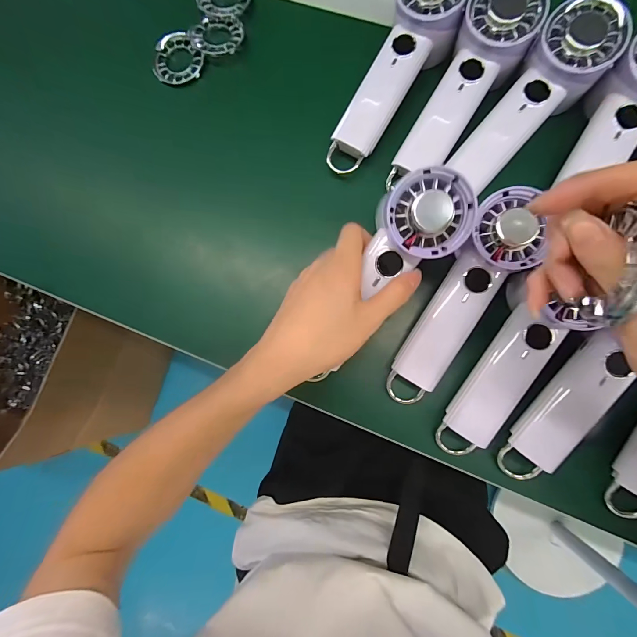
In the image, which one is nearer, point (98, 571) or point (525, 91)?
point (98, 571)

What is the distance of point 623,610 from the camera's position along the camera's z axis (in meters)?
0.81

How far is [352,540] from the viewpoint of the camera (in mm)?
356

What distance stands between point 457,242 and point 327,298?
0.10 m

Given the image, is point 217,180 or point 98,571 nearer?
point 98,571

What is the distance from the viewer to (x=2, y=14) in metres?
0.46

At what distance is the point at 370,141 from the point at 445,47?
11.5 cm

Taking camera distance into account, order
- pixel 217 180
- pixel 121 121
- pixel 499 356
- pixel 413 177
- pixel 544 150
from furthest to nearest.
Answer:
pixel 217 180
pixel 121 121
pixel 544 150
pixel 499 356
pixel 413 177

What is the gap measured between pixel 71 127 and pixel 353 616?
80.2cm

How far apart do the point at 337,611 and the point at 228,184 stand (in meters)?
0.77

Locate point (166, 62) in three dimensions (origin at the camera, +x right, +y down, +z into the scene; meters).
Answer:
(-0.171, -0.289, 0.366)

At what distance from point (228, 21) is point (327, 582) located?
0.59 m

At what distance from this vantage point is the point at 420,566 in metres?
0.34

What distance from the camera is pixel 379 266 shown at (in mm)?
256

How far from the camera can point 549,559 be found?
0.93 meters

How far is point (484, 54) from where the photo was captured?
28.1 cm

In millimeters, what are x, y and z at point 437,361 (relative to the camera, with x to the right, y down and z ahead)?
(100, 36, 274)

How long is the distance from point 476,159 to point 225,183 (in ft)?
1.97

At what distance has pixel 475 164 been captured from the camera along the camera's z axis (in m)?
0.30

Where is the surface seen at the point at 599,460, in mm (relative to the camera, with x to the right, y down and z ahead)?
(240, 121, 279)

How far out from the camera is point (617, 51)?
0.26m

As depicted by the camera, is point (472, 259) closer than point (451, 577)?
Yes

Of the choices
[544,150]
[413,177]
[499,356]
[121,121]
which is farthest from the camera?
[121,121]
